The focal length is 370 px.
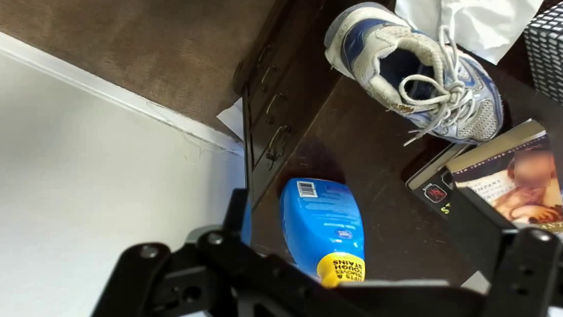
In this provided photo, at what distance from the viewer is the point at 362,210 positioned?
0.621m

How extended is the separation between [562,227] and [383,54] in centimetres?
46.0

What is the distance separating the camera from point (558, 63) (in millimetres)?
434

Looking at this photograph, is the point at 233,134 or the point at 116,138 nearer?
the point at 116,138

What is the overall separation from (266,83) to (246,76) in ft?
1.049

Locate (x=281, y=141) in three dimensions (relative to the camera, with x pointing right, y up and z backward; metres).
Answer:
(0.000, 0.028, -0.612)

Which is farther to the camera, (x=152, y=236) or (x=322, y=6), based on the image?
(x=152, y=236)

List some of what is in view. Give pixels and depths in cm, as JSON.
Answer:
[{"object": "blue spray bottle", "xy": [323, 223], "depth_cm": 48.5}]

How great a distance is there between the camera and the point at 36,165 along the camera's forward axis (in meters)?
0.865

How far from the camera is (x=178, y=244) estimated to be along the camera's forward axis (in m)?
0.905

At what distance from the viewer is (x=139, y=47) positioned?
3.954 ft

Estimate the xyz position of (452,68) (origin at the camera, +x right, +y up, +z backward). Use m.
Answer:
(0.177, 0.094, -0.382)

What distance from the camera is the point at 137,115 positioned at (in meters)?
1.236

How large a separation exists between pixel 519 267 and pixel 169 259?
0.308ft

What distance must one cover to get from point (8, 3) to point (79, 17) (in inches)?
7.40

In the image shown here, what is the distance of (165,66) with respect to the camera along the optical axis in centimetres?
125.3

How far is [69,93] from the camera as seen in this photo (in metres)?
1.132
